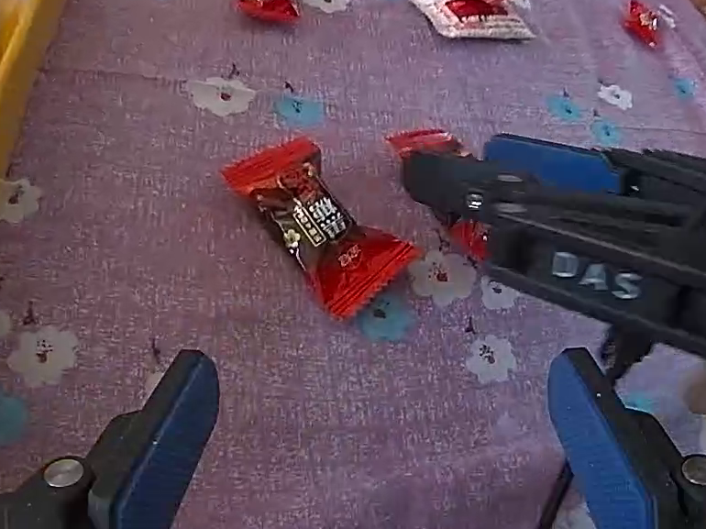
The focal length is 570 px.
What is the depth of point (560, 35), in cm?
34.2
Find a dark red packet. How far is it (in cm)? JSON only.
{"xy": [351, 262], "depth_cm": 18.3}
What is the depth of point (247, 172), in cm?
19.1
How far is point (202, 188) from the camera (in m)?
0.190
